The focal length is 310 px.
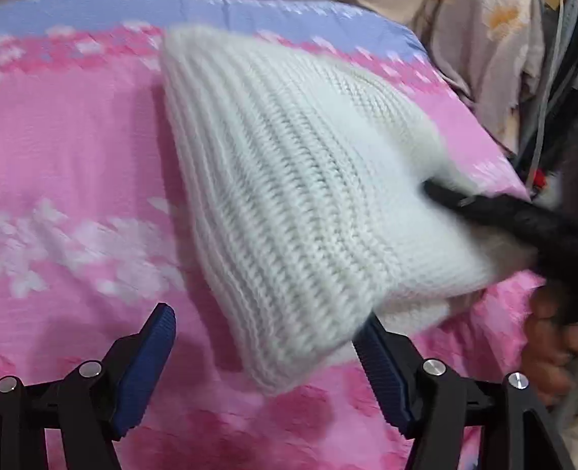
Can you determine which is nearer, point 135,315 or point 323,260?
point 323,260

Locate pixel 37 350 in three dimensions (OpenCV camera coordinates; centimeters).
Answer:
(-11.9, 5.8, 10.7)

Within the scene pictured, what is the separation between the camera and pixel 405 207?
13.5cm

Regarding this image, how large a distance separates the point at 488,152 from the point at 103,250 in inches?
23.17

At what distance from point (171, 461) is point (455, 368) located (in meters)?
0.199

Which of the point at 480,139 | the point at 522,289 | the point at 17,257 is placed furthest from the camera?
the point at 480,139

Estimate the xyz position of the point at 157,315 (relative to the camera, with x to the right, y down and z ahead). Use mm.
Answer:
(-44, 28, 98)

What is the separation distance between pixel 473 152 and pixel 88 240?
0.524 metres

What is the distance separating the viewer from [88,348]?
0.395 ft

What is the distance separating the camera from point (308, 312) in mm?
103

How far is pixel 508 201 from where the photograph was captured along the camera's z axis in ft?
0.459

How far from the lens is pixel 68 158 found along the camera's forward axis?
171mm

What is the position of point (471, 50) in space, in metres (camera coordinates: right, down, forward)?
(0.453, -0.430, 0.560)

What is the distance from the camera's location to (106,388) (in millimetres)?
64

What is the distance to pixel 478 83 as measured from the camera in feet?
1.908

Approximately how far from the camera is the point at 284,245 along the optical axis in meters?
0.114

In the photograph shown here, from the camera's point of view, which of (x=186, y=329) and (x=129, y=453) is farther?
(x=186, y=329)

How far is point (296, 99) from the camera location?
145 millimetres

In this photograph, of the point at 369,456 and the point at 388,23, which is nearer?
the point at 369,456

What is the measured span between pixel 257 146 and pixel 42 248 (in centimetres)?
13.2

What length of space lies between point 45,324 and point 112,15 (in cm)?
40.2

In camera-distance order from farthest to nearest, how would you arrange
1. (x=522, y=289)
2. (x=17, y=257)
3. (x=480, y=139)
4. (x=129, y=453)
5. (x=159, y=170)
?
(x=480, y=139) → (x=522, y=289) → (x=159, y=170) → (x=17, y=257) → (x=129, y=453)
